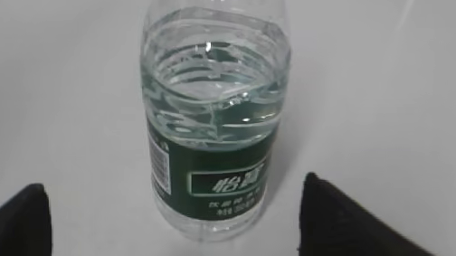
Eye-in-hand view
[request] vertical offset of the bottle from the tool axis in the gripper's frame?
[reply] up 0.027 metres
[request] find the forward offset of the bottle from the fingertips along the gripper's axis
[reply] 0.053 metres
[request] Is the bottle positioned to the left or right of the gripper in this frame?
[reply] right
